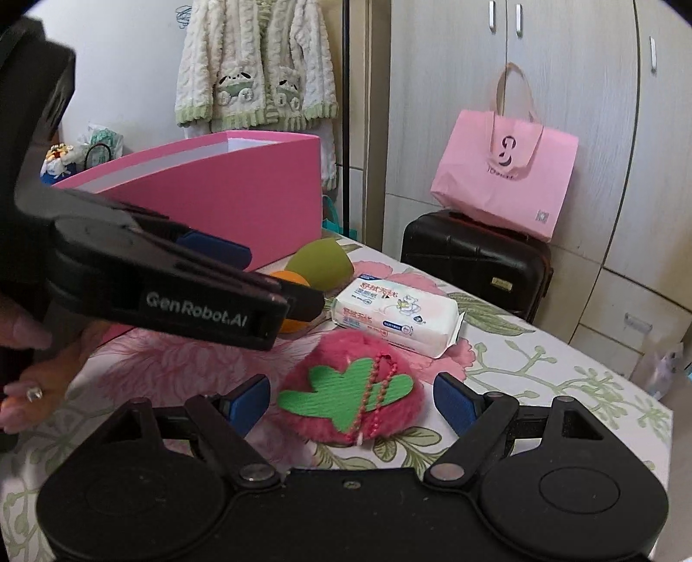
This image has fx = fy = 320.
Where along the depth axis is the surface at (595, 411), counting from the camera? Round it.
approximately 16 cm

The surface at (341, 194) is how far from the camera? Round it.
approximately 128 cm

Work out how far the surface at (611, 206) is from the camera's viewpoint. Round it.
approximately 57 cm

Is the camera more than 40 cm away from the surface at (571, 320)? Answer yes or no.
yes

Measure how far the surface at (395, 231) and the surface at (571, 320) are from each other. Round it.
approximately 64 cm

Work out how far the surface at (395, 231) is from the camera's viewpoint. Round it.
approximately 106 cm

